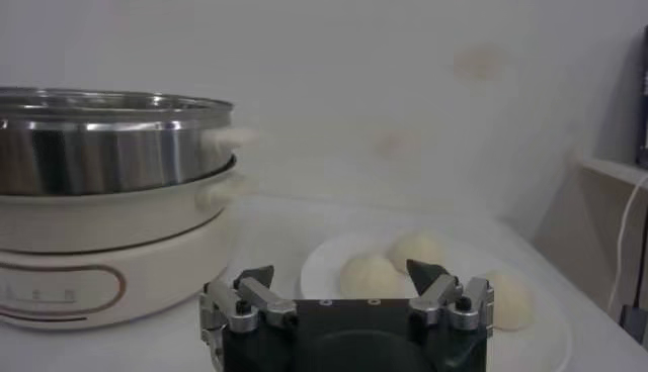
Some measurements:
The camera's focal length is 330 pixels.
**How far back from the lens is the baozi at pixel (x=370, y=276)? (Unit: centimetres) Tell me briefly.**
It's roughly 40.3cm from the lens.

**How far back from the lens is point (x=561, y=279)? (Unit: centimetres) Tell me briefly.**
It's roughly 50.1cm from the lens.

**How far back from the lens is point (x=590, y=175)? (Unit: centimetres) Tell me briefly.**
It's roughly 68.1cm from the lens.

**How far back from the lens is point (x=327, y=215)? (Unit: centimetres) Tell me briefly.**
It's roughly 67.3cm from the lens.

